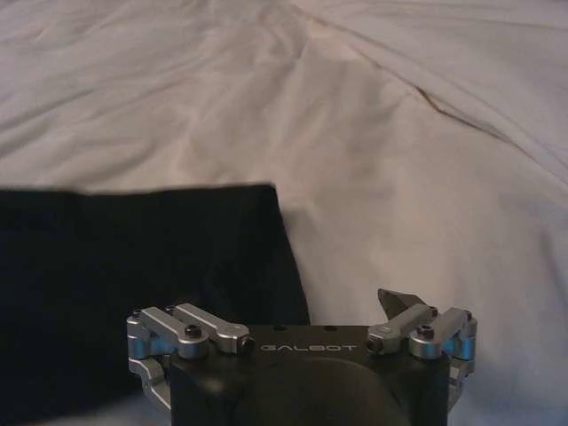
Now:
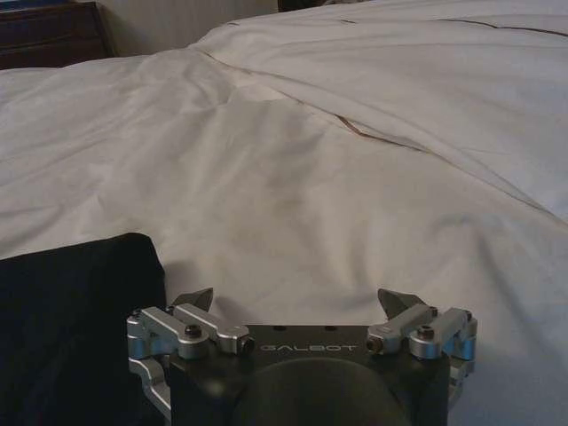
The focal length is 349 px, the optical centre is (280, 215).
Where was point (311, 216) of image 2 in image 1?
[385, 187]
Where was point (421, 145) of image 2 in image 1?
[503, 134]
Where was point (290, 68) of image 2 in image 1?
[375, 30]
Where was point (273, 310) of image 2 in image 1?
[349, 263]
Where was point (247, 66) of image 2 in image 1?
[325, 17]
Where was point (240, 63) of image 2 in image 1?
[318, 12]
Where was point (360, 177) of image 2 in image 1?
[436, 156]
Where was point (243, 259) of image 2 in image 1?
[323, 216]
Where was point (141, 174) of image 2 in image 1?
[226, 121]
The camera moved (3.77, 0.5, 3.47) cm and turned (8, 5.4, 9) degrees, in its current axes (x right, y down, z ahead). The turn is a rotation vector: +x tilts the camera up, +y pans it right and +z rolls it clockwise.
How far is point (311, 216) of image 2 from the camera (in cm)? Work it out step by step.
Same point in image 1: (385, 187)
Lens distortion: small
Corrected for the turn = (385, 187) rotated by (-8, -5.4, -9) degrees = (348, 223)
Parallax in x = 348 - 311 = 37 px
Pixels from centre = 348 - 280 = 68 px
Depth = (focal length · move right - pixels from centre · move ahead) / parallax = (349 · 3.77 - 68 · 3.47) / 37 = (1315.73 - 235.96) / 37 = 1079.77 / 37 = 29.2 cm
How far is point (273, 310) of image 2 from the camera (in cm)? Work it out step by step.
Same point in image 1: (349, 263)
Lens distortion: small
Corrected for the turn = (349, 263) rotated by (-8, -5.4, -9) degrees = (327, 304)
Parallax in x = 327 - 273 = 54 px
Pixels from centre = 327 - 280 = 47 px
Depth = (focal length · move right - pixels from centre · move ahead) / parallax = (349 · 3.77 - 47 · 3.47) / 54 = (1315.73 - 163.09) / 54 = 1152.64 / 54 = 21.3 cm
